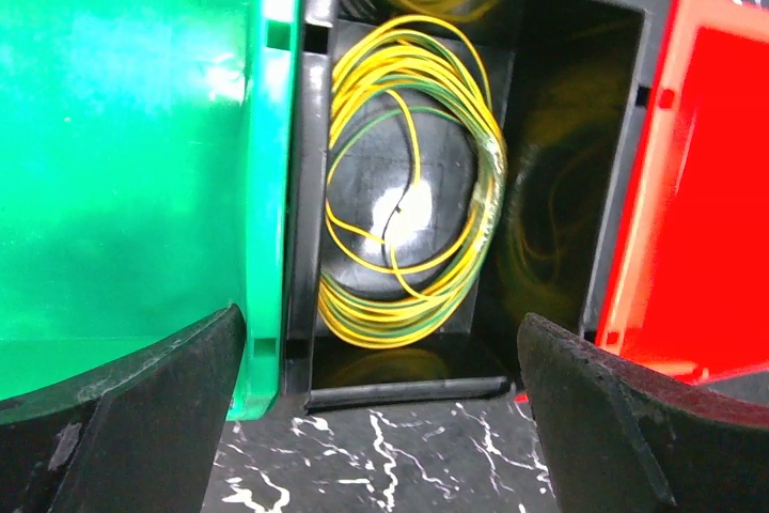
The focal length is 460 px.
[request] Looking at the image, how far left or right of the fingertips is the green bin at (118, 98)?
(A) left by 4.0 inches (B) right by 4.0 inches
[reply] (A)
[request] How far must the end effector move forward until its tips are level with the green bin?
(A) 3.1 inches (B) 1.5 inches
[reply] (A)
